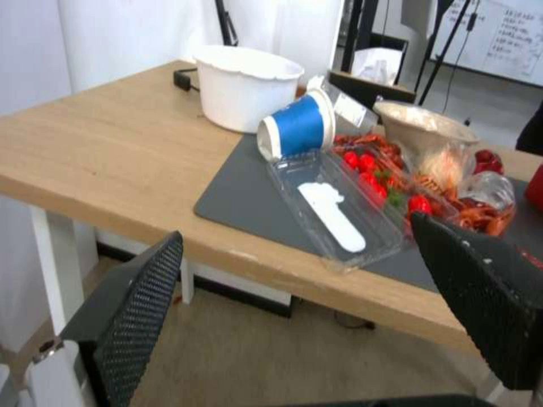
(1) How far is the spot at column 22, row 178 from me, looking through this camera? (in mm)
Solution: Approximately 300 mm.
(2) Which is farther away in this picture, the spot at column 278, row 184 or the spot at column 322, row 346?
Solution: The spot at column 322, row 346.
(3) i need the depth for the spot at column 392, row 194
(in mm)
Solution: Approximately 383 mm.
